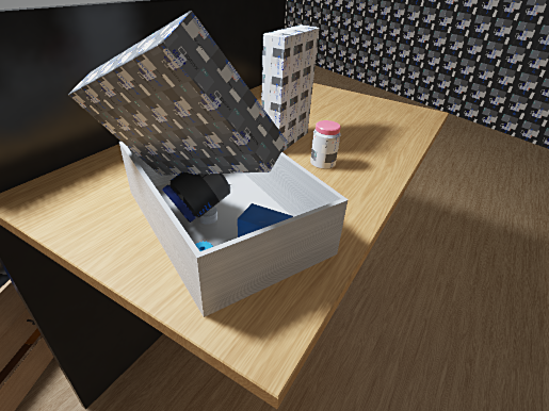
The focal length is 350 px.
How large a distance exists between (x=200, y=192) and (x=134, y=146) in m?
0.151

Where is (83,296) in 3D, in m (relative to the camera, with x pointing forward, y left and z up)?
(1.036, 0.563, -0.269)

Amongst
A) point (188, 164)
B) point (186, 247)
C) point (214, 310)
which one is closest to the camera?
point (186, 247)

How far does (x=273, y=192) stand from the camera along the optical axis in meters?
0.750

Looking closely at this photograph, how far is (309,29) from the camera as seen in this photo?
87.1cm

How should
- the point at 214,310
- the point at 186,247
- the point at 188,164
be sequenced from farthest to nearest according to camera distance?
the point at 188,164
the point at 214,310
the point at 186,247

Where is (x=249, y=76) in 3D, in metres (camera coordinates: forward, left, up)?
(1.369, 0.096, 0.507)

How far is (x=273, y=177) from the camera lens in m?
0.732

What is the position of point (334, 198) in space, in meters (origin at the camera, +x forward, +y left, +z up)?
(0.581, -0.099, 0.012)

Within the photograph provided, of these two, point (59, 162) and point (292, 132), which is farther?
point (292, 132)

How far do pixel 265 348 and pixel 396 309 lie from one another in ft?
4.323

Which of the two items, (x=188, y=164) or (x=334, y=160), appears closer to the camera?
(x=188, y=164)

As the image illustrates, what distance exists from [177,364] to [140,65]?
124.7 centimetres

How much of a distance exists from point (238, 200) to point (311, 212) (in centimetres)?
25.9

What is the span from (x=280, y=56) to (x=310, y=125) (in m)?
0.349

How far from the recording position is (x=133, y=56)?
0.412 m

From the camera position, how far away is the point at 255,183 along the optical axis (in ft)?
2.660

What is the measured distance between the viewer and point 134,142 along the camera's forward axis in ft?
2.031

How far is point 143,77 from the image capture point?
1.419ft

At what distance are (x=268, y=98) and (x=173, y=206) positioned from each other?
1.172 feet

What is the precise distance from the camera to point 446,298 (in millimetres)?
1689

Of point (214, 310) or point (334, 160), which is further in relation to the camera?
point (334, 160)

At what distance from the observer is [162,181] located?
78.5 centimetres
